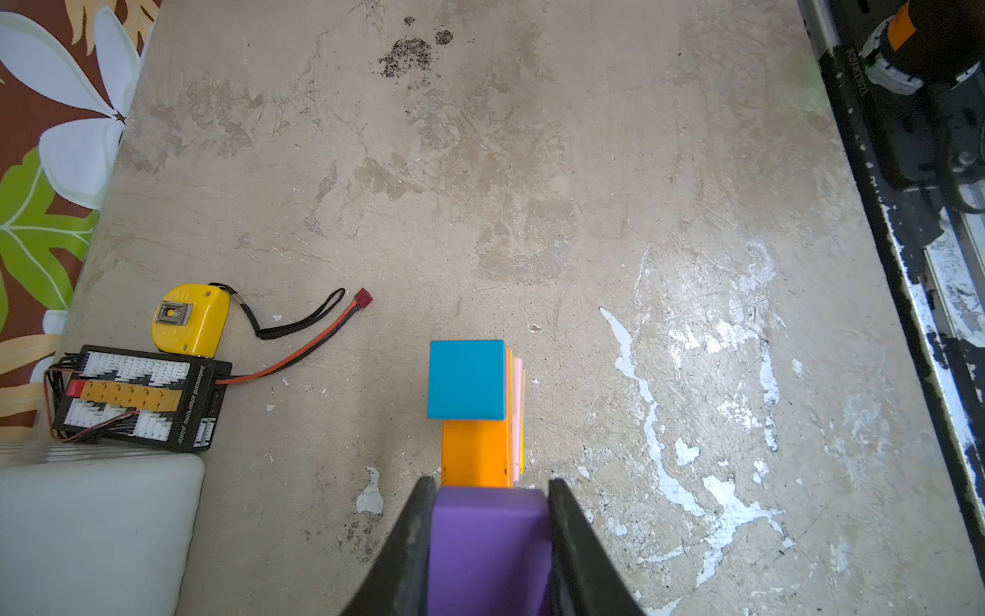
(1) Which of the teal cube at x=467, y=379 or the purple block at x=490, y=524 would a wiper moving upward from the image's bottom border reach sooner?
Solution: The purple block.
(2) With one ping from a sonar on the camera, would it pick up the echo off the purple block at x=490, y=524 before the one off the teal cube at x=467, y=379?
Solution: Yes.
